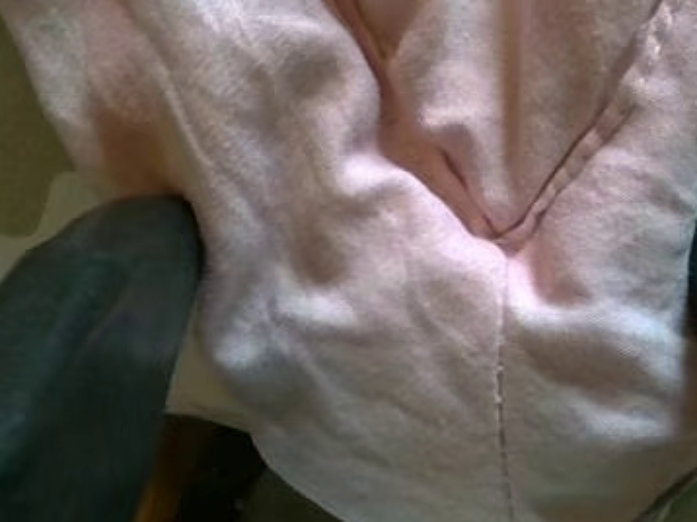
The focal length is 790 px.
depth diff the point at (314, 487) - the point at (586, 398) (m): 0.025
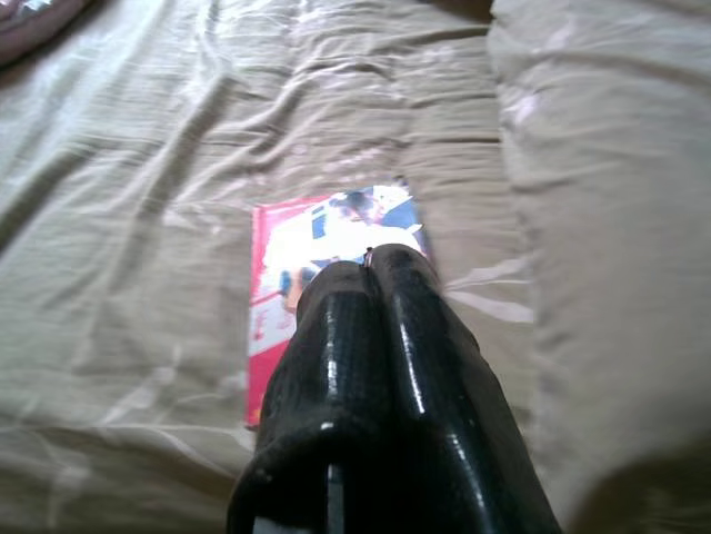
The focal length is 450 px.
depth diff the point at (116, 426) - the point at (679, 454) (m): 0.117
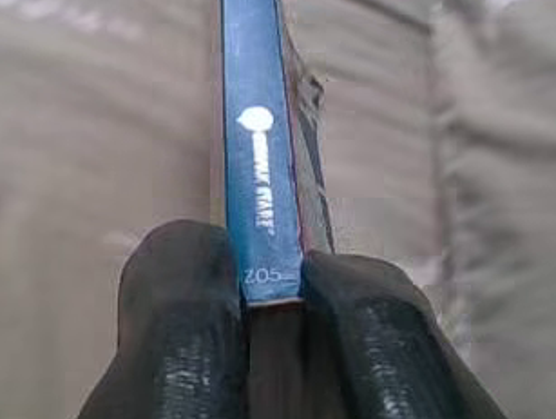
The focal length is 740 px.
depth diff the point at (482, 253) - the point at (249, 220) (m): 0.149
